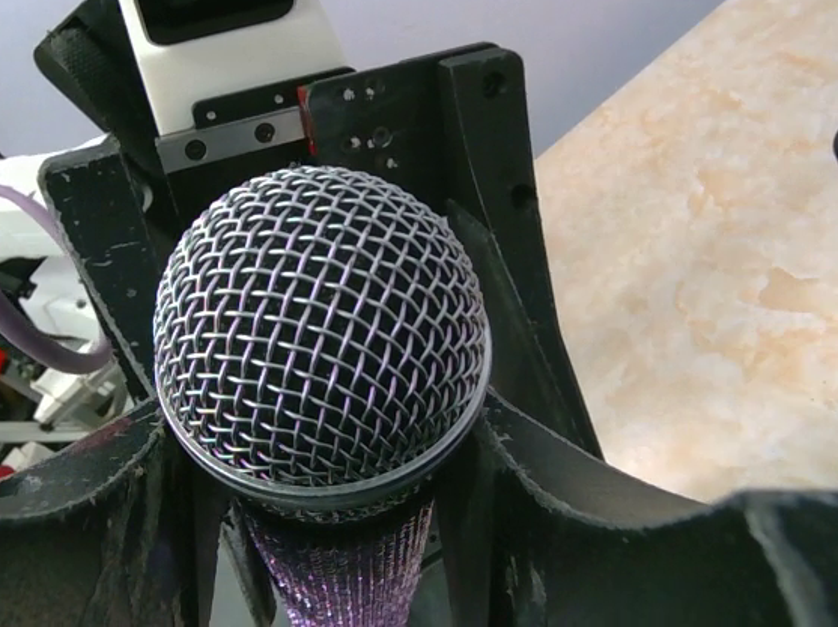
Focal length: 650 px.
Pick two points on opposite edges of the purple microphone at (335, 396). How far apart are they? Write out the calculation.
Real size ≈ 4.9 cm
Edge pixels: (158, 396), (483, 396)
Apparent size = 483 − 158 = 325 px
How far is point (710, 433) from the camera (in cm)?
36.5
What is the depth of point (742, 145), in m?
0.482
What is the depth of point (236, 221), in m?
0.093
